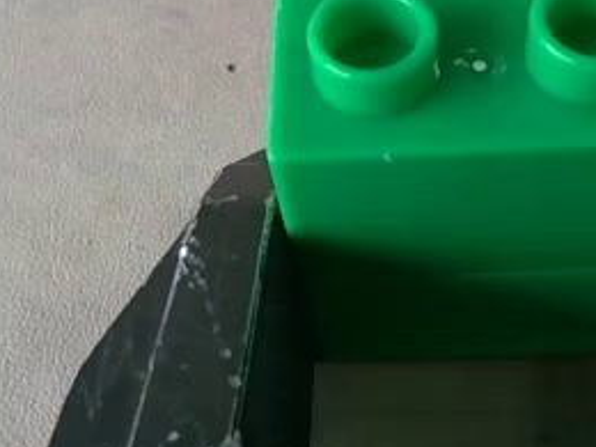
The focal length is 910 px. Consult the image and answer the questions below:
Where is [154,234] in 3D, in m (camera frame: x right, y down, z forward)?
(-0.016, 0.001, 0.105)

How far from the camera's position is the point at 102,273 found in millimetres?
104

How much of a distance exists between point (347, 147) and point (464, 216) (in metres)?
0.012

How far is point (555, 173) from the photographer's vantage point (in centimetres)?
7.0

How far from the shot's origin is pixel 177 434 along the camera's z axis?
0.208 feet

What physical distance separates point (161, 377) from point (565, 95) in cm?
3.7

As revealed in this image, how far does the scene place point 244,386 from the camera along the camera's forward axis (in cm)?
6.4

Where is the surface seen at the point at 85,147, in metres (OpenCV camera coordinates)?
(-0.026, -0.010, 0.115)

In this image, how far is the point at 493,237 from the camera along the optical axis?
76mm

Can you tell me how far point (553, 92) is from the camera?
70 millimetres

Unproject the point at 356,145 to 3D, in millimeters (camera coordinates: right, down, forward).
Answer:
(5, -6, 70)

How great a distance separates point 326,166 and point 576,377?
3.7cm

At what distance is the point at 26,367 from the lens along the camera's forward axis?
0.099m

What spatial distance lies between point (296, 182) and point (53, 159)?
0.168 feet

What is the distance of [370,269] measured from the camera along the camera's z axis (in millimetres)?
82

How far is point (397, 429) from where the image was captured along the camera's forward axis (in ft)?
0.292
